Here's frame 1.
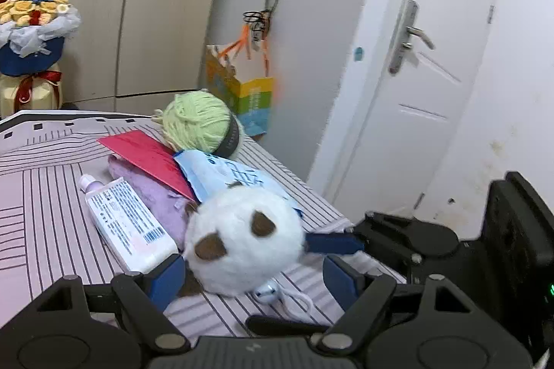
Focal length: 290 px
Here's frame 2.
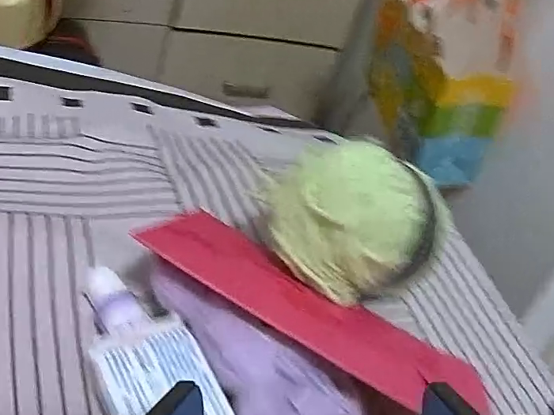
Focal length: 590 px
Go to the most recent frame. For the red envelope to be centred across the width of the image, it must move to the left.
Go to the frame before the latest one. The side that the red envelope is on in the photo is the left.
